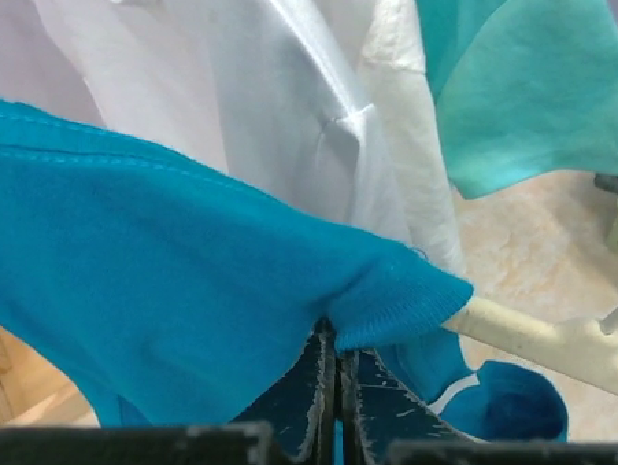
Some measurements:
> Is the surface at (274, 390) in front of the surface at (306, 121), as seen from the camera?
Yep.
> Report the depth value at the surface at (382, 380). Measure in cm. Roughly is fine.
10
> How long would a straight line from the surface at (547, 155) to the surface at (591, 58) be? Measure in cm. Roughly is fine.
8
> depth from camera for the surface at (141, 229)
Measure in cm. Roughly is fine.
14
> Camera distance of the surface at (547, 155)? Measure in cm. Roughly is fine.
34
